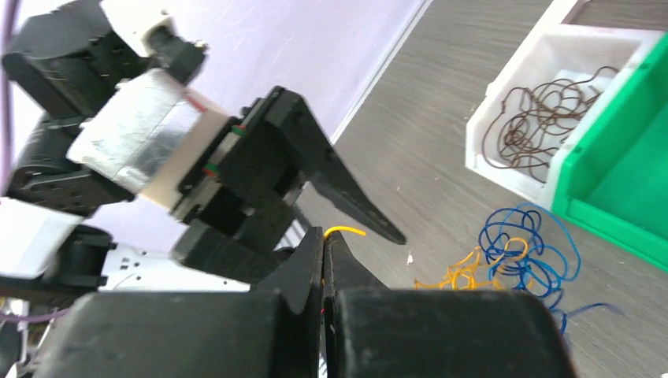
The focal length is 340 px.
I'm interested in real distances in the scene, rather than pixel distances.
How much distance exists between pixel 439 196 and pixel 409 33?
1.235ft

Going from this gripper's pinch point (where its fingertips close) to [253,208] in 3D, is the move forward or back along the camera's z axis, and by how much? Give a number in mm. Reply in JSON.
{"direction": "forward", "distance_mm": 40}

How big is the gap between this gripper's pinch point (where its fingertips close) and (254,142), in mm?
63

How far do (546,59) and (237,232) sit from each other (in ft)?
1.404

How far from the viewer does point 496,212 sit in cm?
43.3

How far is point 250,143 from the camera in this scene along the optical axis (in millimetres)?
174

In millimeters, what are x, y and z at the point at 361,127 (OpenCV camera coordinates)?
(63, -134, 690)

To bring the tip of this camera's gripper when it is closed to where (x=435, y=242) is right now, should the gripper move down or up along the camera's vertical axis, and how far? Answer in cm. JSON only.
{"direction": "down", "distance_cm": 5.2}

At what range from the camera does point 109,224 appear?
696 millimetres

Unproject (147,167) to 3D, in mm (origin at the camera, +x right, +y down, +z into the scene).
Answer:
(-73, -10, 136)

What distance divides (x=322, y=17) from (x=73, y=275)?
607 millimetres

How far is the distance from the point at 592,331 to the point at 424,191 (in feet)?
0.869

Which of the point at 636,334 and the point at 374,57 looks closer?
the point at 636,334

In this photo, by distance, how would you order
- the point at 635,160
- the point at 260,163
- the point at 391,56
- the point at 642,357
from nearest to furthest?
the point at 260,163
the point at 642,357
the point at 635,160
the point at 391,56

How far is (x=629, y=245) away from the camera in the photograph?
0.991ft

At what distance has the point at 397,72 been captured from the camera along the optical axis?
66.7 cm

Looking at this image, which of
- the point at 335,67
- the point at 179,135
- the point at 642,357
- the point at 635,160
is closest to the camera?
the point at 179,135

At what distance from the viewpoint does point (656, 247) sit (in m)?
0.284

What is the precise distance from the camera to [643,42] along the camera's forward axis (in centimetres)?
30.9

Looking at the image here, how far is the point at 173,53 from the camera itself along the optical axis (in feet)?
0.425

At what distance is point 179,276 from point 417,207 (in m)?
0.355

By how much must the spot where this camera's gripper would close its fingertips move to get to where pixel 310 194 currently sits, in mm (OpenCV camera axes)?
(-38, -15, 585)

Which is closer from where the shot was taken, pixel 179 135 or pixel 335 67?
pixel 179 135

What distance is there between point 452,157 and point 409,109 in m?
0.145

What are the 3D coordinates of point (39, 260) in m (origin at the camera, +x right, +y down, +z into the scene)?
(-0.300, 0.069, 0.348)

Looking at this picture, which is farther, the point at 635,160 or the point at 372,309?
the point at 635,160

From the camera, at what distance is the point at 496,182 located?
414mm
